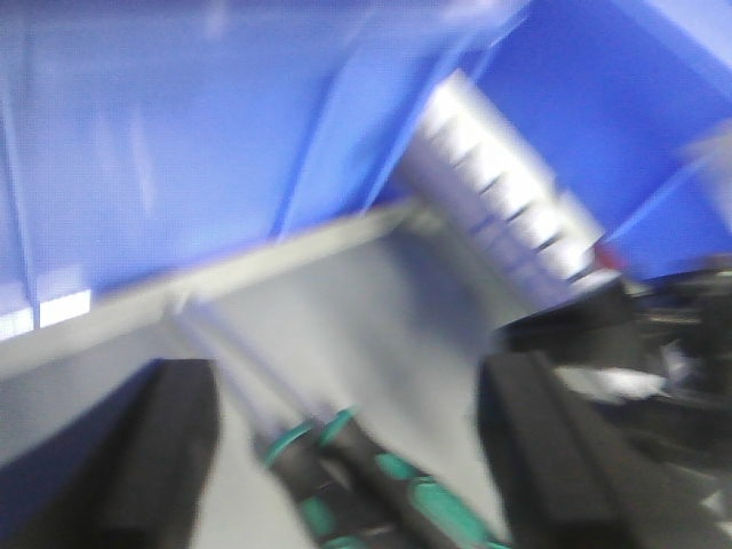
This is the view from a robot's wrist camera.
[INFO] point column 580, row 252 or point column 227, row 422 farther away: point column 580, row 252
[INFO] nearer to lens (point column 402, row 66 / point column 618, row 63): point column 402, row 66
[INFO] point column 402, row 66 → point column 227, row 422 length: 8.2 inches
